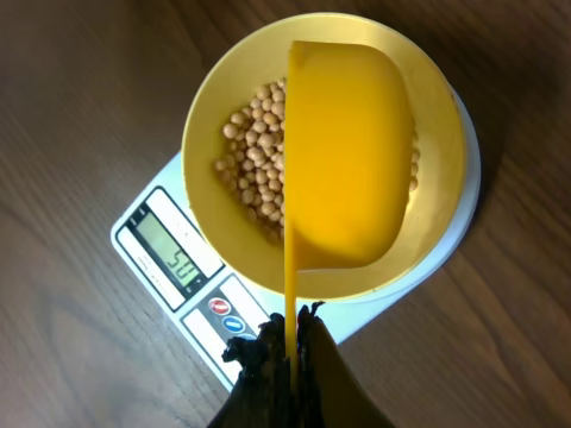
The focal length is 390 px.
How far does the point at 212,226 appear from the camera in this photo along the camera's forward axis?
0.587 ft

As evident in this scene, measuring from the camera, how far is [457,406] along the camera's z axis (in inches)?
9.27

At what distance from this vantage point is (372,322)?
0.242 meters

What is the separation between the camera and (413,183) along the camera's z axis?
0.188m

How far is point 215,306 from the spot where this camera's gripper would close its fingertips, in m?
0.159

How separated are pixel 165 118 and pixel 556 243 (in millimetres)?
251

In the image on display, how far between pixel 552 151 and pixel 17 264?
0.378 m

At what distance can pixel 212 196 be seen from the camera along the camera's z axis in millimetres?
185

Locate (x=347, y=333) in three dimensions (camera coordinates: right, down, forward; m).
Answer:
(0.036, 0.069, 0.225)

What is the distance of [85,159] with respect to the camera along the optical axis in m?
0.279

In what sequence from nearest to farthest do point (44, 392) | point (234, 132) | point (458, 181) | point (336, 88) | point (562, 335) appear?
point (336, 88), point (458, 181), point (234, 132), point (562, 335), point (44, 392)

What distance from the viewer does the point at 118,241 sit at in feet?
0.857

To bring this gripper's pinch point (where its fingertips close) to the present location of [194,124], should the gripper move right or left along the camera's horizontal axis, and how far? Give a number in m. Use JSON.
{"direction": "left", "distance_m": 0.040}

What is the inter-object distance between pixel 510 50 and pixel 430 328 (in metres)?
0.166

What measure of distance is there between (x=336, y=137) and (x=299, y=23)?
93 millimetres

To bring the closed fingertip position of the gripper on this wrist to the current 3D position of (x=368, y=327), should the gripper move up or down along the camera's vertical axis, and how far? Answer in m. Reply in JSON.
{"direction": "down", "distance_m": 0.037}

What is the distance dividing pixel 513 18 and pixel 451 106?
11.4 centimetres

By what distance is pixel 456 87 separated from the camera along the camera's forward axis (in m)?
0.220

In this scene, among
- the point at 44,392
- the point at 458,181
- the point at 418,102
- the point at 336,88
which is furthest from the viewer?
the point at 44,392

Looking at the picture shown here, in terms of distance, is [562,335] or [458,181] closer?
[458,181]

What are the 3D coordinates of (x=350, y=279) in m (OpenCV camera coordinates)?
(0.028, 0.029, 0.171)

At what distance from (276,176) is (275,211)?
0.018m

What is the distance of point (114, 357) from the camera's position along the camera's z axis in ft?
0.943

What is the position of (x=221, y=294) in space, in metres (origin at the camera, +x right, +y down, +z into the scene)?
(-0.040, 0.050, 0.243)

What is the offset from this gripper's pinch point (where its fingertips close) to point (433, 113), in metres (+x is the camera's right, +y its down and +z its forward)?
(0.062, -0.075, 0.063)

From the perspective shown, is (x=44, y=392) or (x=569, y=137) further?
(x=44, y=392)

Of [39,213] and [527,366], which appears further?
[39,213]
